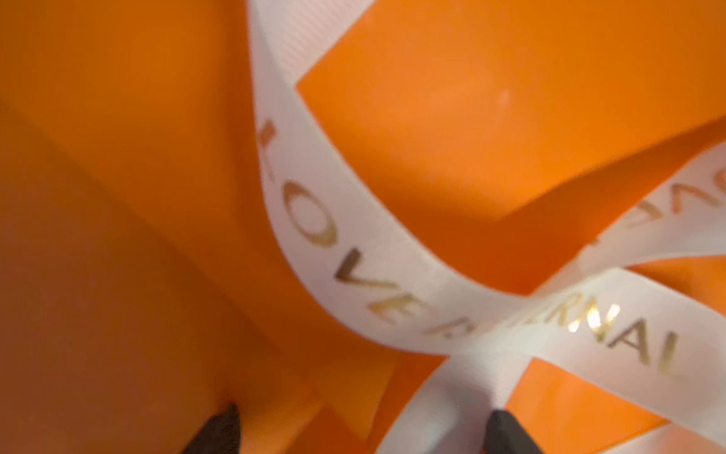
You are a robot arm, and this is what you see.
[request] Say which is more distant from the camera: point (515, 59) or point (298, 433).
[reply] point (298, 433)
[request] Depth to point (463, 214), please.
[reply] about 0.084 m
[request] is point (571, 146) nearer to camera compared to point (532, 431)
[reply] yes
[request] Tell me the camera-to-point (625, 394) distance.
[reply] about 0.098 m
